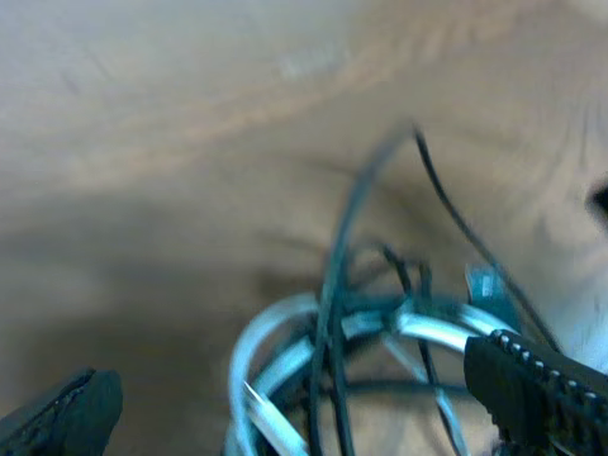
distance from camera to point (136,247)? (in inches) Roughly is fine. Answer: 9 in
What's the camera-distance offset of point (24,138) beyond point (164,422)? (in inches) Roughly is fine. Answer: 2 in
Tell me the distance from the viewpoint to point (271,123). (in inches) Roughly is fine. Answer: 12 in
